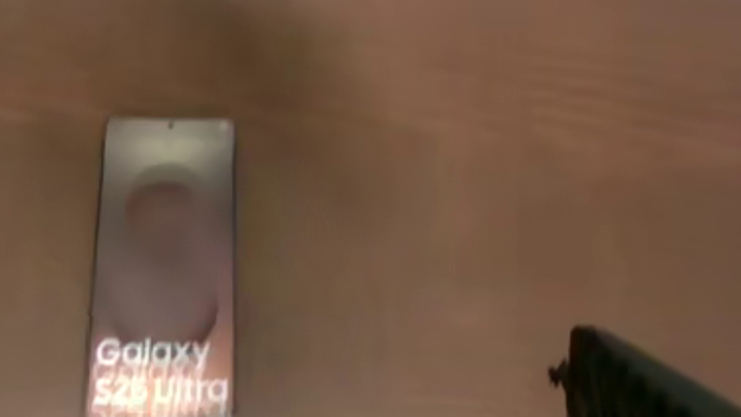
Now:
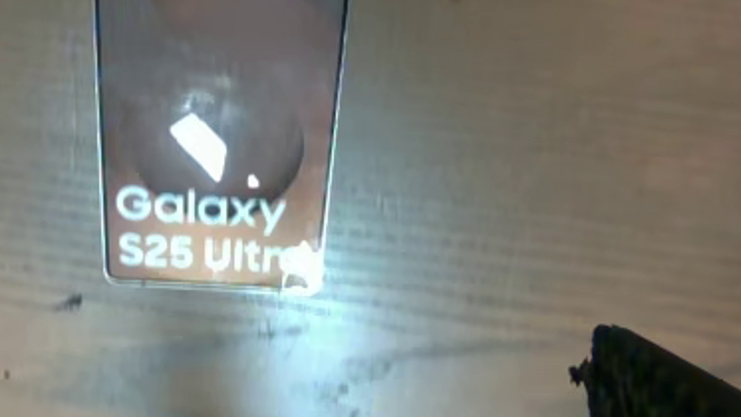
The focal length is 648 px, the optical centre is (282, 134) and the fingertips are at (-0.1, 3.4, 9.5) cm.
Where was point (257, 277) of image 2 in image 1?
[191, 406]
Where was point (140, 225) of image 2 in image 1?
[111, 369]
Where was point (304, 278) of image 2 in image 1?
[224, 407]
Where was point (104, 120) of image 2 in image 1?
[93, 300]
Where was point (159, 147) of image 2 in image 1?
[129, 312]
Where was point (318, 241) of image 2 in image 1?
[232, 374]
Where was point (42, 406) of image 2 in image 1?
out of view
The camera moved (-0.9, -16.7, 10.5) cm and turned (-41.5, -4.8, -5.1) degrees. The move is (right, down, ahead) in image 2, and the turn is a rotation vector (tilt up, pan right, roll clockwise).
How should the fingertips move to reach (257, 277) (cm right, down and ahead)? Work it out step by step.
Same point in image 1: (191, 406)
Lens distortion: small
With the camera's turn undone = (191, 406) rotated by (41.5, 4.8, 5.1) degrees = (248, -92)
Shift in y = -92 − 277 = -369 px
Pixels from centre = -92 − 134 = -226 px
Depth = (focal length × move down − pixels from centre × move ahead) / shift = (648 × (-16.7) − (-226) × 10.5) / (-369) = (-10821.6 − (-2373)) / (-369) = -8448.6 / (-369) = 22.9 cm
Right of the camera = (x − centre x) × depth / focal length = (257 − 282) × 22.9 / 648 = -0.9 cm
Down from the camera = (y − centre y) × depth / focal length = (277 − 134) × 22.9 / 648 = 5.1 cm
From the fingertips = (right, down, depth) − fingertips = (-0.9, 5.1, 22.9) − (-0.1, 3.4, 9.5) = (-0.8, 1.7, 13.4) cm
Between the fingers? no
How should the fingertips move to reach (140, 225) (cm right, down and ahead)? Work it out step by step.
Same point in image 1: (111, 369)
Lens distortion: small
With the camera's turn undone = (111, 369) rotated by (41.5, 4.8, 5.1) degrees = (169, -136)
Shift in y = -136 − 225 = -361 px
Pixels from centre = -136 − 134 = -270 px
Depth = (focal length × move down − pixels from centre × move ahead) / shift = (648 × (-16.7) − (-270) × 10.5) / (-361) = (-10821.6 − (-2835)) / (-361) = -7986.6 / (-361) = 22.1 cm
Right of the camera = (x − centre x) × depth / focal length = (140 − 282) × 22.1 / 648 = -4.8 cm
Down from the camera = (y − centre y) × depth / focal length = (225 − 134) × 22.1 / 648 = 3.1 cm
From the fingertips = (right, down, depth) − fingertips = (-4.8, 3.1, 22.1) − (-0.1, 3.4, 9.5) = (-4.7, -0.3, 12.6) cm
Between the fingers? no
